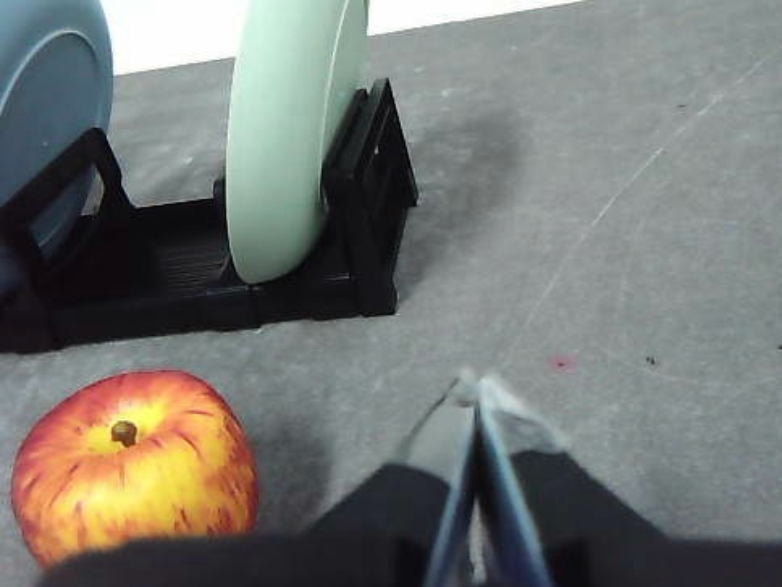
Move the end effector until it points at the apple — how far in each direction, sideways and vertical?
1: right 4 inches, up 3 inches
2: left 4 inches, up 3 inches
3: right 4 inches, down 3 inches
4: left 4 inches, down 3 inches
4
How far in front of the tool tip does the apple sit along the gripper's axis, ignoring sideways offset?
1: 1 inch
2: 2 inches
2
